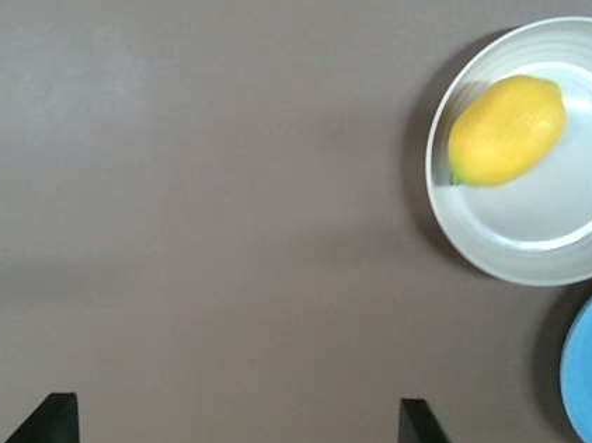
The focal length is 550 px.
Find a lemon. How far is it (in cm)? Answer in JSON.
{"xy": [507, 129], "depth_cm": 36.0}
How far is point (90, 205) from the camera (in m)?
0.423
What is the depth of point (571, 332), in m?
0.433
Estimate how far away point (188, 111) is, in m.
0.411
